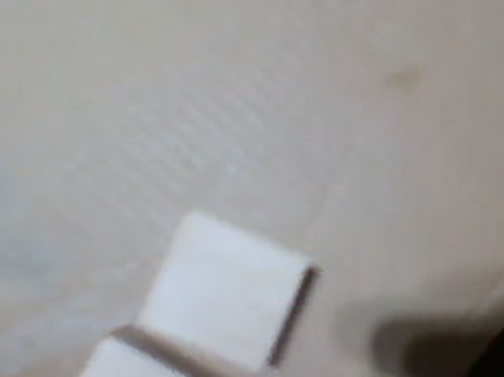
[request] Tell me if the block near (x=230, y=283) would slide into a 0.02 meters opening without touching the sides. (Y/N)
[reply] N
